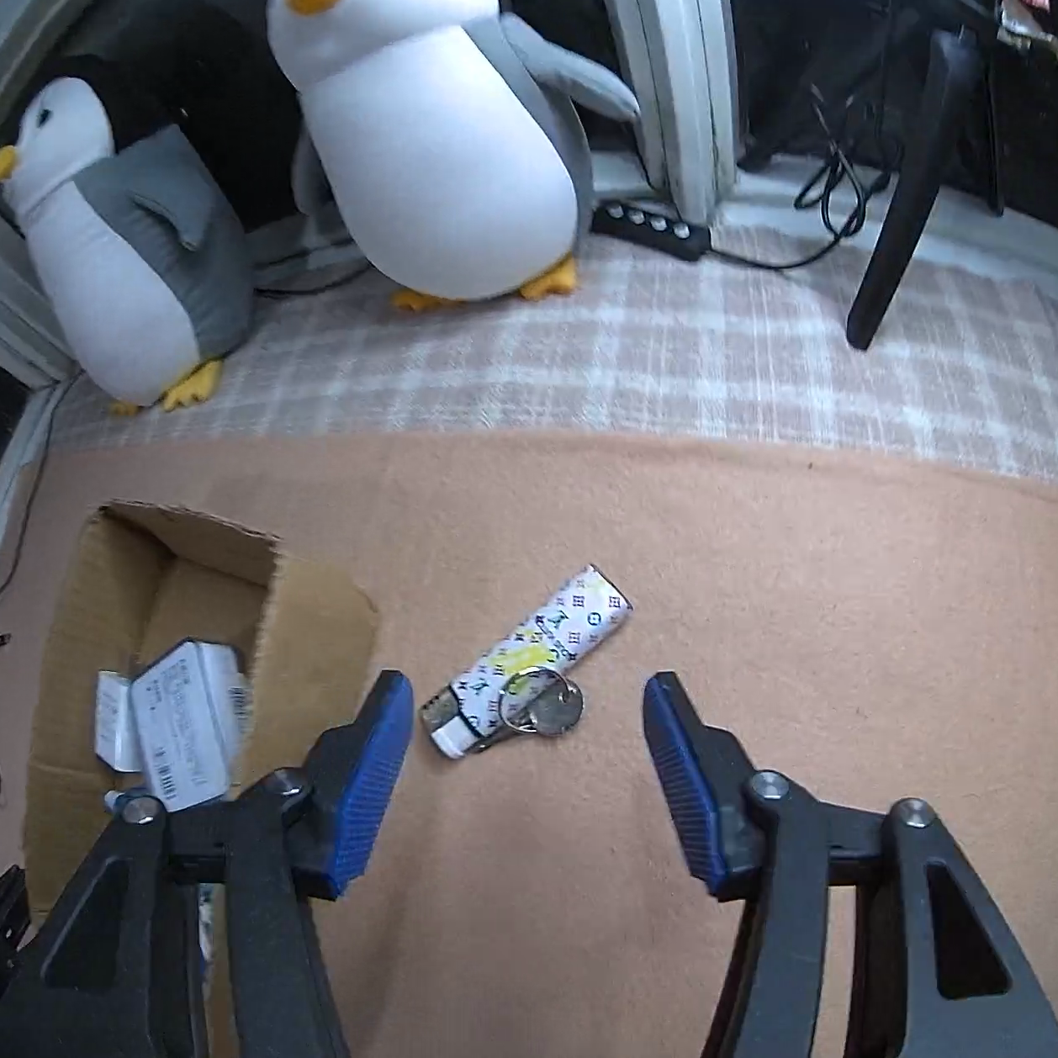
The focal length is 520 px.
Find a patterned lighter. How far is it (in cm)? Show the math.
Location: (576, 619)
Edge pixels: (434, 740), (613, 586)
Apparent size = sqrt((613 - 434)**2 + (740 - 586)**2) = 236 px
Physical size ~ 8.2 cm
Depth = focal length * physical size / apparent size = 520 * 8.2 / 236 = 18.1 cm
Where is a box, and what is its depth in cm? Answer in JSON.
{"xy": [151, 577], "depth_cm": 23.7}
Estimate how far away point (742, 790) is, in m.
0.074
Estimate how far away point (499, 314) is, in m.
0.250
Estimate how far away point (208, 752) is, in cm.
16.4
